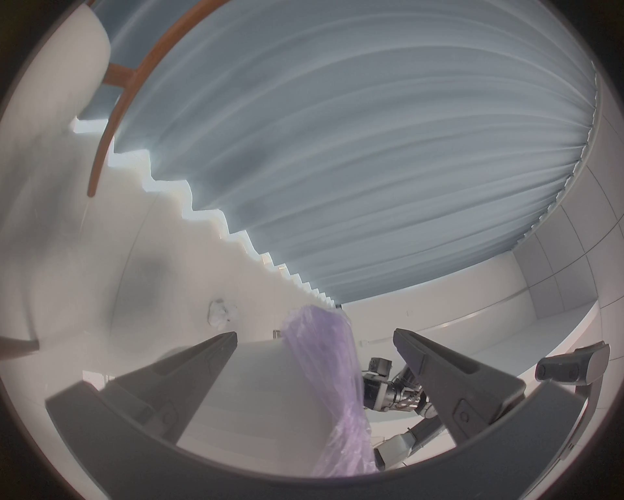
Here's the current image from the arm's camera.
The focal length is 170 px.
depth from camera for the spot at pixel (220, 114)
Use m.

0.316 m

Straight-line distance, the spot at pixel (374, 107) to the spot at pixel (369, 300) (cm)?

206.3 cm

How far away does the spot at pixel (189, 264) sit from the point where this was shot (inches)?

21.9 in

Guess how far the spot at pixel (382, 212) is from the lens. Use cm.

71.8 cm

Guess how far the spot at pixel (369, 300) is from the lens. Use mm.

2050 mm

